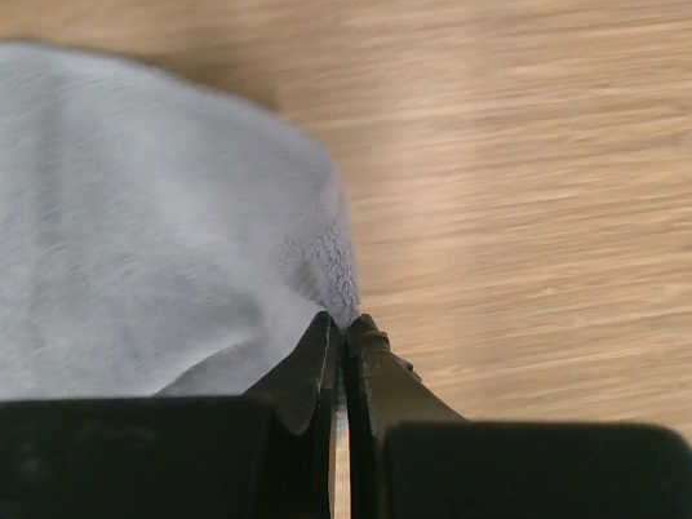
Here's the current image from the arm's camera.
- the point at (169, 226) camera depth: 6 in
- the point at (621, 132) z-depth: 8 in
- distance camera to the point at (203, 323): 7 in
